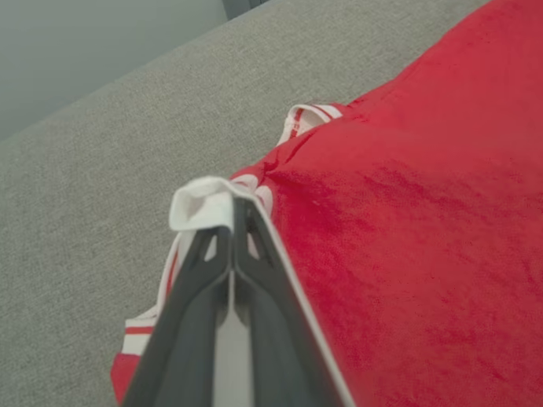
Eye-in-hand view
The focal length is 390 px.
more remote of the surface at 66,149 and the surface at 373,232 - the surface at 66,149
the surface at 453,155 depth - 158 mm
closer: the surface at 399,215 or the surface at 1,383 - the surface at 399,215
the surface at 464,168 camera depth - 156 mm
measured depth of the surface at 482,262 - 157 mm
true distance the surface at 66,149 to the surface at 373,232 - 229 mm
